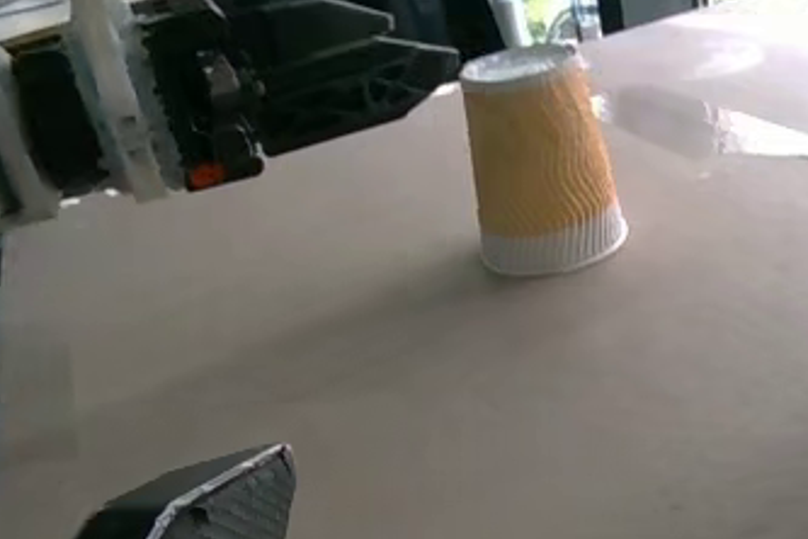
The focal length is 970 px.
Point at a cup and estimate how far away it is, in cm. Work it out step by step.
Location: (549, 217)
Edge pixels: (528, 49), (558, 271)
Apparent span = √((558 - 528)² + (271 - 49)²) = 224 px
Real span ≈ 9.5 cm
Distance from the camera = focal length × real span / apparent span = 970 × 9.5 / 224 = 41.1 cm
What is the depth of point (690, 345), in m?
0.36
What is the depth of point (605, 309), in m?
0.39
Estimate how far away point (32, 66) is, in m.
0.32
